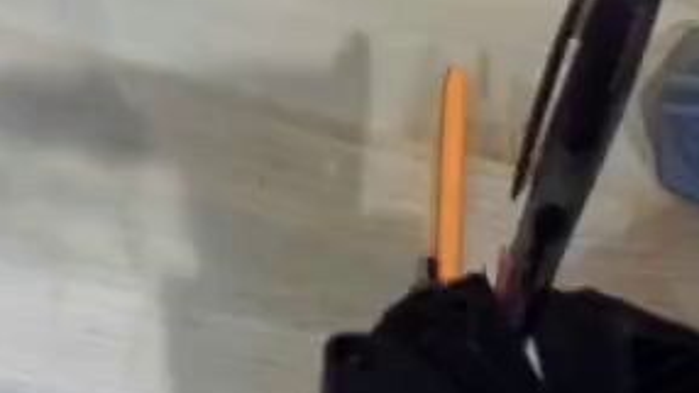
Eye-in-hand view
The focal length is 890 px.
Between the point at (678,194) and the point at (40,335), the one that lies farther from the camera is the point at (678,194).
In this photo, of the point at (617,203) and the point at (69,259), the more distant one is the point at (617,203).
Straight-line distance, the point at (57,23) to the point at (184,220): 95 mm.
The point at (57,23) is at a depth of 355 mm.
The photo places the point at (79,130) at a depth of 359 mm.
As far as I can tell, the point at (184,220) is 371 mm from the camera.
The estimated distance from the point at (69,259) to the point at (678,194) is 274 mm.
